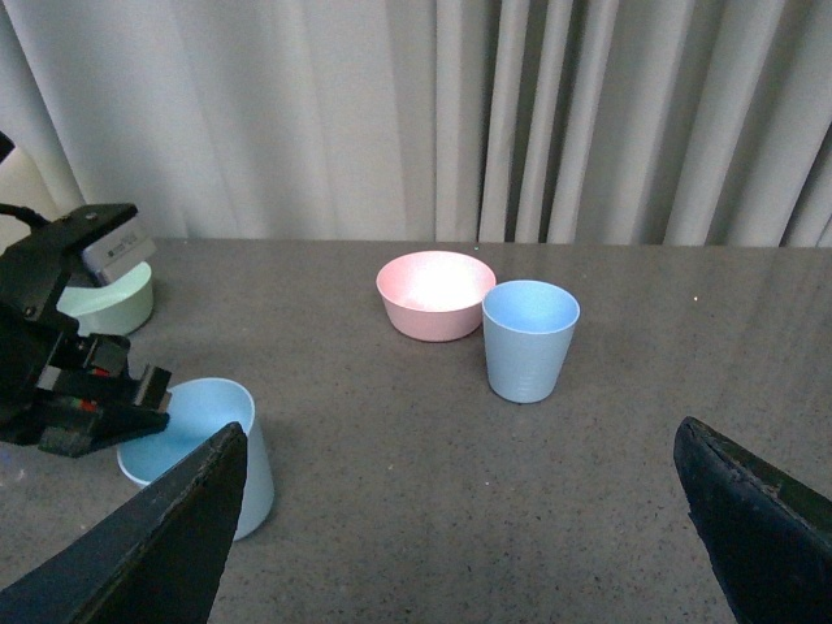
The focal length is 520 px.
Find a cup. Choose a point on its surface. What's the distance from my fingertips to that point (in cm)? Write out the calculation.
Where the fingertips would meet: at (456, 434), depth ≈ 10.0 cm
Cup: at (529, 317), depth ≈ 45.4 cm
Ahead = object depth - fingertip depth = 45.4 - 10.0 = 35.4 cm
Right of the fingertips ≈ 9.1 cm
Down from the fingertips ≈ -2.3 cm
Distance = √(ahead² + right² + down²) = √(35.4² + 9.1² + (-2.3)²) = 36.6 cm
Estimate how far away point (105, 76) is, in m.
0.62
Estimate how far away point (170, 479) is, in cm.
8.0
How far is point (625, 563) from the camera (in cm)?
31.7
